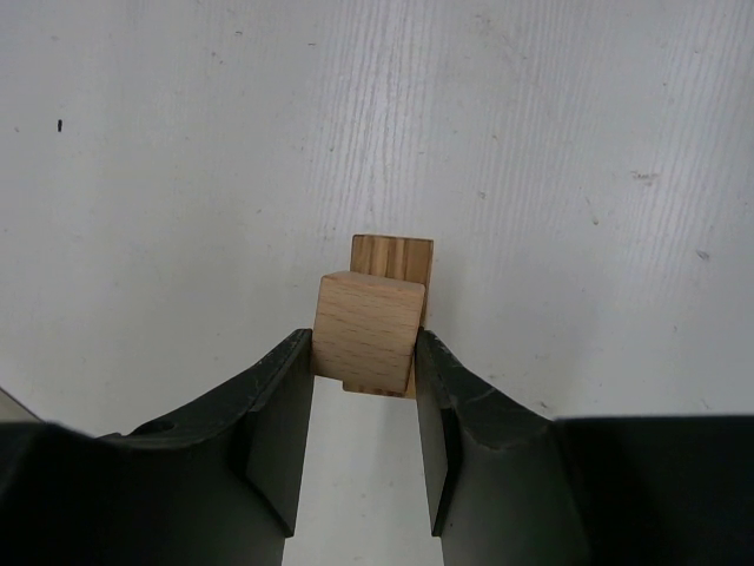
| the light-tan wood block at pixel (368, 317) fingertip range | 0.8 inches |
